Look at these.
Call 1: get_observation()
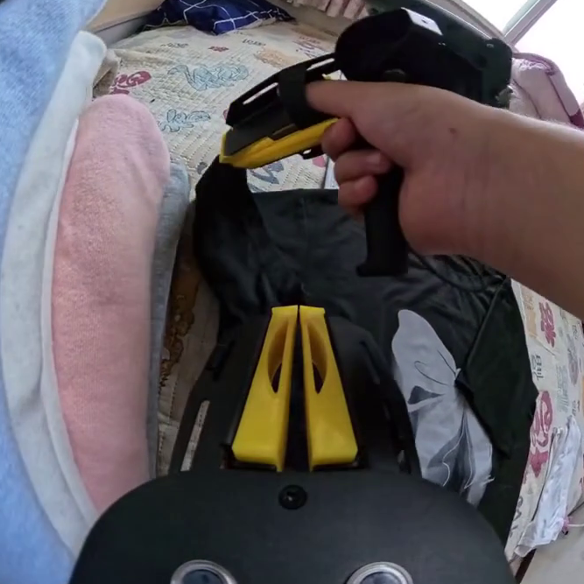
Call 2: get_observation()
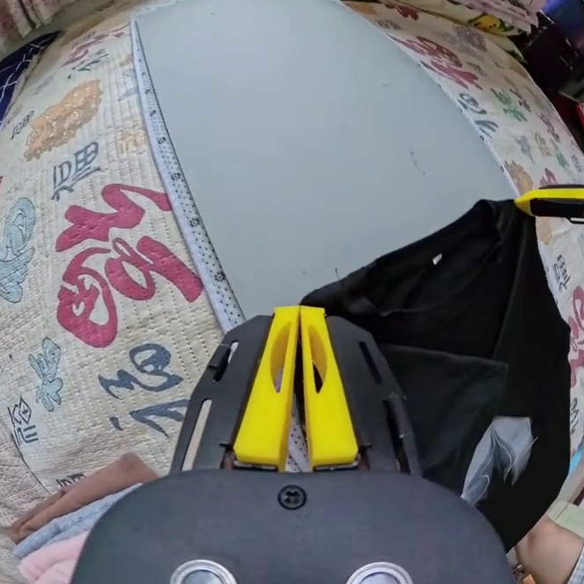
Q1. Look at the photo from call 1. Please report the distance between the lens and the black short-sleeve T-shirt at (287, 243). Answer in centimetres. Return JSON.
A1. {"estimate_cm": 37}

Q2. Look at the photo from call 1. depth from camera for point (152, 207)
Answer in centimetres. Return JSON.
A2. {"estimate_cm": 20}

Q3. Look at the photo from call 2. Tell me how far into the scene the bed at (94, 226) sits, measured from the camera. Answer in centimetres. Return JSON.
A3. {"estimate_cm": 32}

